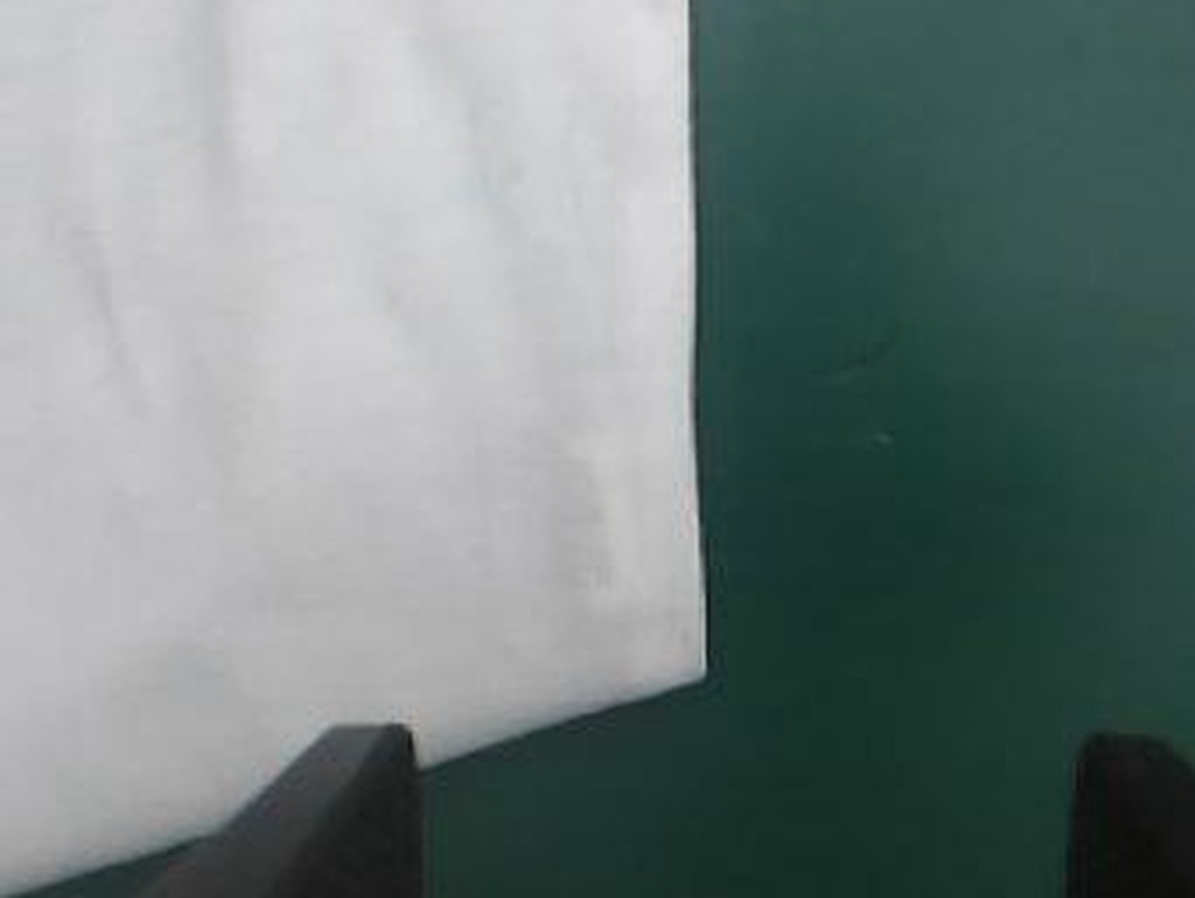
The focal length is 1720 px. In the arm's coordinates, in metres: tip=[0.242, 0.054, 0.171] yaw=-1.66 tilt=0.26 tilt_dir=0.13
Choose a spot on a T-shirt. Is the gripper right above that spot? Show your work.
T-shirt: at (138, 169)
Spot straight below the gripper: (773, 589)
Offset right in the image ~ -0.076 m
Offset up in the image ~ 0.048 m
Image right, in the arm's axes = (cos(yaw), sin(yaw)) = (cos(-1.66), sin(-1.66)) = (-0.089, -0.996)
Image up, in the arm's axes = (-sin(yaw), cos(yaw)) = (0.996, -0.089)
Move = offset right * image right + offset up * image up = -0.076 * (-0.089, -0.996) + 0.048 * (0.996, -0.089) = (0.055, 0.071) m
Target = tip + move = (0.242, 0.054) + (0.055, 0.071) = (0.297, 0.125) m
Distance to move = sqrt(0.055**2 + 0.071**2) = 0.090 m
Lined up (within 0.02 m)? 0.090 >= 0.02, so no
